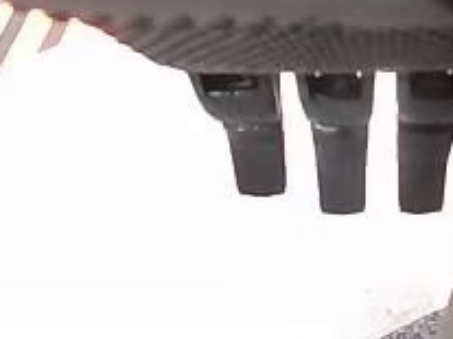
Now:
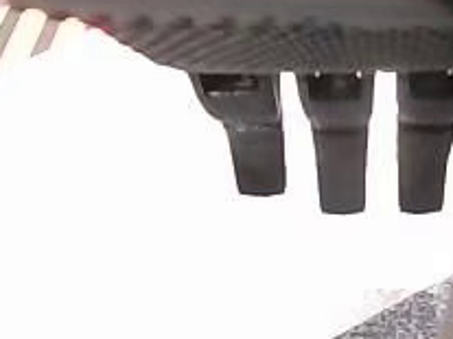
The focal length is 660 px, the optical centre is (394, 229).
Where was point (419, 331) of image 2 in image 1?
out of view
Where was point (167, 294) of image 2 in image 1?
[166, 305]
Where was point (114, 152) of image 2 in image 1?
[119, 153]
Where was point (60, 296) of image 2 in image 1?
[55, 303]
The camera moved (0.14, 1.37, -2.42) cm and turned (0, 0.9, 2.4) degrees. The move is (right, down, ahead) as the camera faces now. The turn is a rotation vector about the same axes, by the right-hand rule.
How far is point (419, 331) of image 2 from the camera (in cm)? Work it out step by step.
In image 1: out of view, so can't triangulate
Depth ≈ 51.7 cm
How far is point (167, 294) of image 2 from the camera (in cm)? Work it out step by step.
In image 1: (166, 305)
Lens distortion: small
Without the rotation = (166, 305) rotated by (0, -0.9, -2.4) degrees = (158, 315)
Shift in y = 315 - 294 = 21 px
Pixels from centre = 315 - 229 = 86 px
Depth = (focal length * move down - pixels from centre * move ahead) / shift = (660 * 1.37 - 86 * (-2.42)) / 21 = (904.2 - (-208.12)) / 21 = 1112.32 / 21 = 53.0 cm
